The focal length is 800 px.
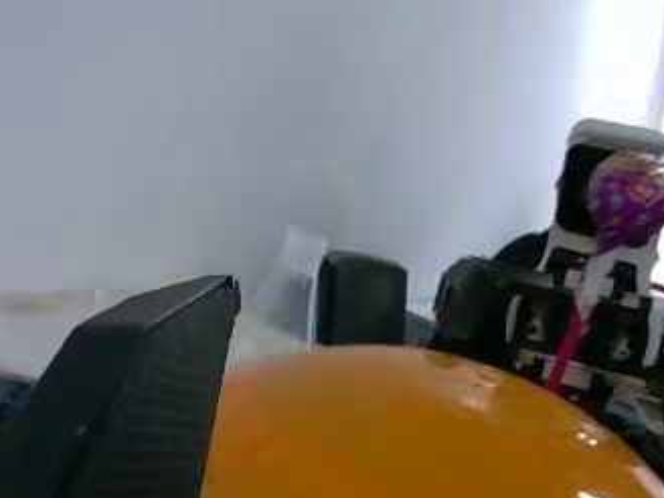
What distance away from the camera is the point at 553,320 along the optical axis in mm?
293

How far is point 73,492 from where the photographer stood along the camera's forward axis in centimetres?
6.3

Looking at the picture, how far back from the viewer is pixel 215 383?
98mm

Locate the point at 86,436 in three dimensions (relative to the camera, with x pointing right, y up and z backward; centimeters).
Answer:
(-1.9, -1.5, -6.6)

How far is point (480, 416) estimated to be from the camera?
6.73 inches

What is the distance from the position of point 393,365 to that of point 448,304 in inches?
5.14

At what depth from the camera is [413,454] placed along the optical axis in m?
0.157

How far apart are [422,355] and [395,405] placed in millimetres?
33

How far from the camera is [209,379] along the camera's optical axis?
3.77 inches

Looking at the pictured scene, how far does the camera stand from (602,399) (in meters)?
0.299

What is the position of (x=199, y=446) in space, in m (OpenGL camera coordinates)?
(-0.014, -0.022, -0.092)

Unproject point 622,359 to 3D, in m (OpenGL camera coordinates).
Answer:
(0.110, -0.042, -0.292)

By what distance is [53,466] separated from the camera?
0.064m

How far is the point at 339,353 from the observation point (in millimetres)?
202
